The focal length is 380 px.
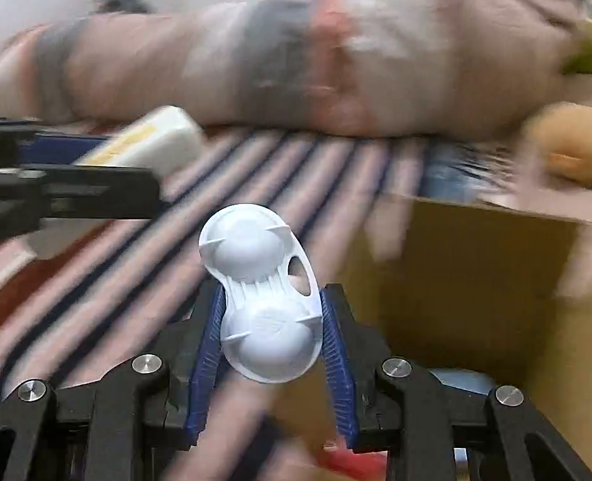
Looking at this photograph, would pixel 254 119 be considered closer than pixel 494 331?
No

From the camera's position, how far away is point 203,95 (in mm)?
688

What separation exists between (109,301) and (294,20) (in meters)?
0.566

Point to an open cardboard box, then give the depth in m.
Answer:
[473,270], 0.243 m

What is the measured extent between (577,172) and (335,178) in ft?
1.198

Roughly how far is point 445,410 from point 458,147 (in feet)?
2.211

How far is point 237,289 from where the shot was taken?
12.1cm

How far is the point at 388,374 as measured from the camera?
82mm

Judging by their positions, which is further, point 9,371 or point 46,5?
point 46,5

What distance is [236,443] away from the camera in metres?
0.282

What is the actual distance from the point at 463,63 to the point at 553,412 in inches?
20.77

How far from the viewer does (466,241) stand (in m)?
0.233

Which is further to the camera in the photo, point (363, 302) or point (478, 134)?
point (478, 134)

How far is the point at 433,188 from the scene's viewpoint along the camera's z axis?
561mm

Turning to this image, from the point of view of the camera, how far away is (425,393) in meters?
0.077

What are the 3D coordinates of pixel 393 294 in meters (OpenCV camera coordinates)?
(0.076, 0.043, 0.289)

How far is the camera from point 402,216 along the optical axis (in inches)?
9.59

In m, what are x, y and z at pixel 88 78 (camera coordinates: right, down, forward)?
(-0.464, -0.355, 0.711)
